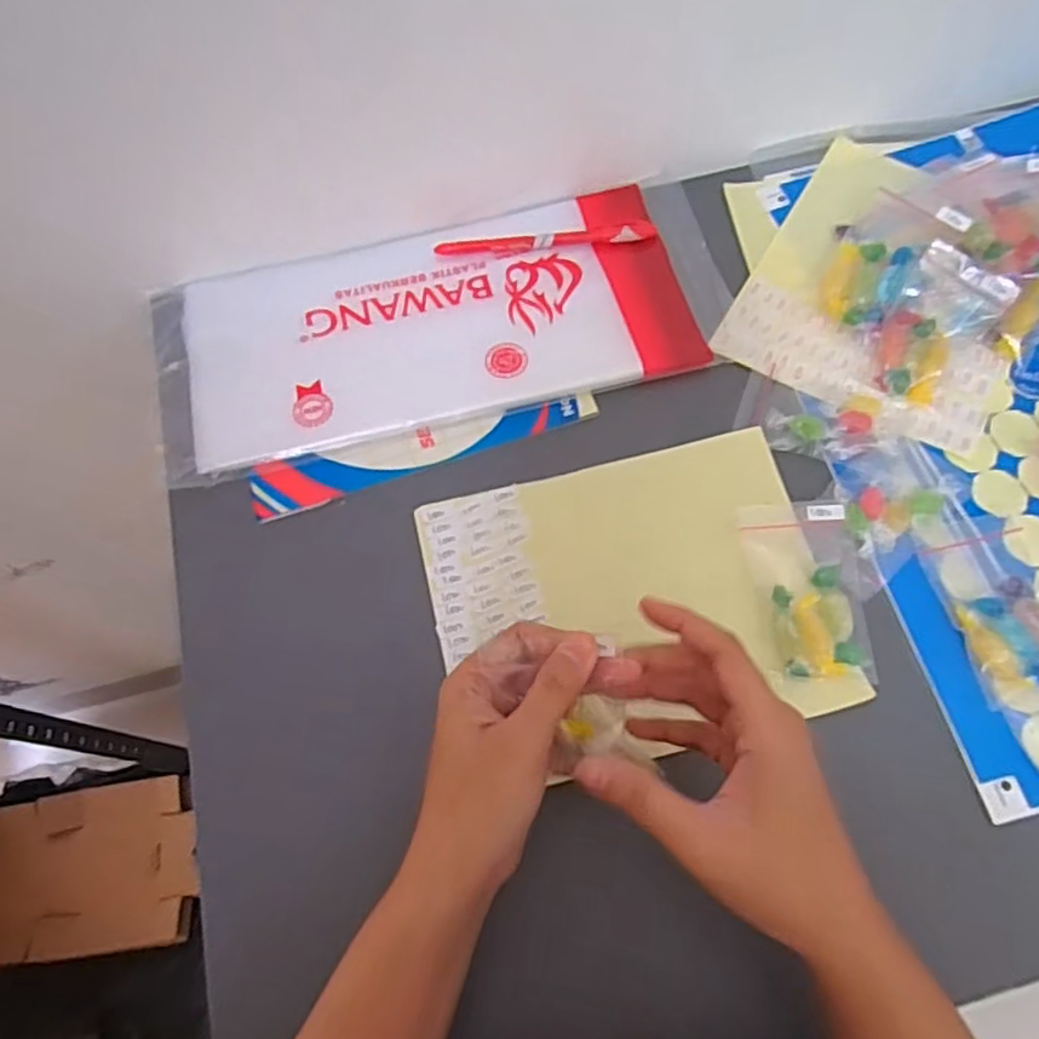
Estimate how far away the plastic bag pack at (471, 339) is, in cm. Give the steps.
Edges: (157, 393), (713, 262)
Real size: about 36.2 cm
Apparent size = sqrt((713 - 157)^2 + (393 - 262)^2) = 571 px
Focal length: about 730 px
Distance = focal length * real size / apparent size = 730 * 36.2 / 571 = 46.3 cm
